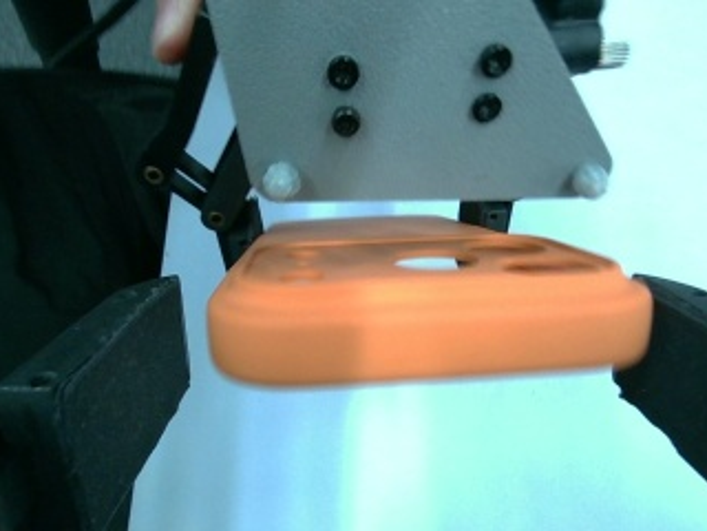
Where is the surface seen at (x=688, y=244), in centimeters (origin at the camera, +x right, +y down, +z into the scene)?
(20.8, -1.3, 29.4)

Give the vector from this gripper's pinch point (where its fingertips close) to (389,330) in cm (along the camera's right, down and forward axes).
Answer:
(-0.5, 0.2, -5.1)

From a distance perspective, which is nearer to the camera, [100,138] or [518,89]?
[518,89]

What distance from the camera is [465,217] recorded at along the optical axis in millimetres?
160

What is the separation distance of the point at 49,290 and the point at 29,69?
26.7 cm

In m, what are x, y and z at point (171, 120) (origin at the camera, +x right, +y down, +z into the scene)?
(-0.046, -0.036, 0.120)

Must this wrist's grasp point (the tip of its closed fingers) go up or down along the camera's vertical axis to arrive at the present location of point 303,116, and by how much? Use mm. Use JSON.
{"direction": "up", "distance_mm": 27}

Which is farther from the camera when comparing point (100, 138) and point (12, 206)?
point (100, 138)

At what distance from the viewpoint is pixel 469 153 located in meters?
0.071

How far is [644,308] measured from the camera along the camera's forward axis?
0.075 m

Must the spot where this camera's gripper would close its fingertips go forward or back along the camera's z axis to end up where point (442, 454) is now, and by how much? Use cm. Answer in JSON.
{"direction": "forward", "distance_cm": 12.6}

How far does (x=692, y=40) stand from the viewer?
34.2cm

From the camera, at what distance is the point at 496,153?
0.232 ft

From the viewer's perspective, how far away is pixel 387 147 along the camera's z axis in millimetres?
70

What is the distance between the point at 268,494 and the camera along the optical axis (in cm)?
22.3

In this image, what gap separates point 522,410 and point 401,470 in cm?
7.2

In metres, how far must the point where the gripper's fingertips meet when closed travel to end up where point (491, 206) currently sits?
0.063

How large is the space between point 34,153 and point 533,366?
342mm

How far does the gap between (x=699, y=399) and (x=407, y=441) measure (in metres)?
0.173

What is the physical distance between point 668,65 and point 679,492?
27.7 cm

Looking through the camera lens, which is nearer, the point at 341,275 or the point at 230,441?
the point at 341,275

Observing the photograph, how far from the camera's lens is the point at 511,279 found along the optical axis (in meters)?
0.065

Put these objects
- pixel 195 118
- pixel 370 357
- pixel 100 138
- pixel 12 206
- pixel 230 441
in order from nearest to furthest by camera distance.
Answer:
pixel 370 357 < pixel 195 118 < pixel 230 441 < pixel 12 206 < pixel 100 138

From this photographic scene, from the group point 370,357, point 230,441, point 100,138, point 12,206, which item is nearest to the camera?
point 370,357

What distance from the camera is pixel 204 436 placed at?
0.225 meters

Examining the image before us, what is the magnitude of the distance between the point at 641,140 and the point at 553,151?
29.5 centimetres

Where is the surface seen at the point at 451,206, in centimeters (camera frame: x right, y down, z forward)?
(5.7, -3.4, 27.9)
